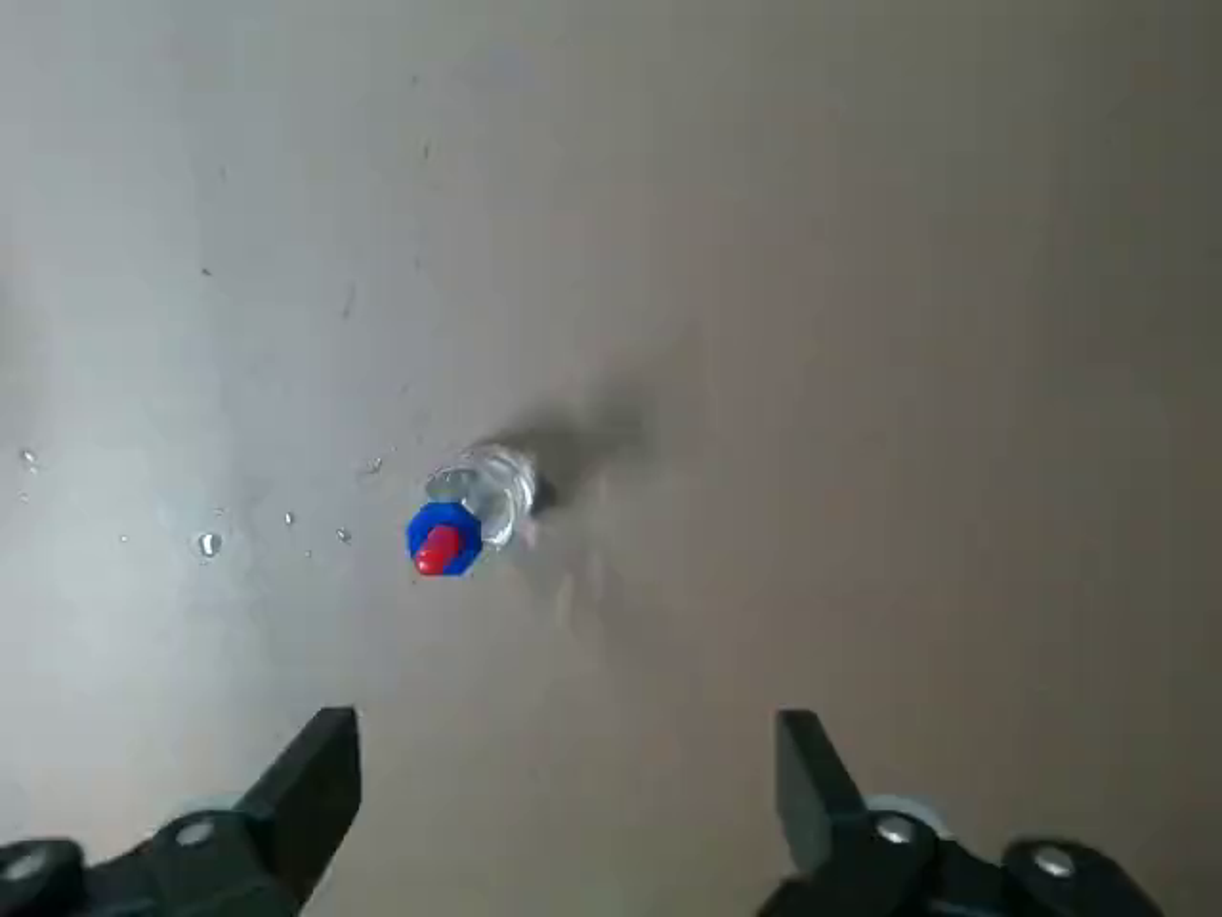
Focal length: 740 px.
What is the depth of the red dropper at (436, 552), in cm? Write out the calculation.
Real size ~ 2.6 cm
Edge pixels: (420, 571), (457, 528)
Size in the image = sqrt((457 - 420)**2 + (571 - 528)**2) = 57 px
Depth = focal length * real size / size in the image = 740 * 2.6 / 57 = 33.8 cm
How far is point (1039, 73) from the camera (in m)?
0.385
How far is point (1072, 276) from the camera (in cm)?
40.8
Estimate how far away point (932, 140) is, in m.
0.395
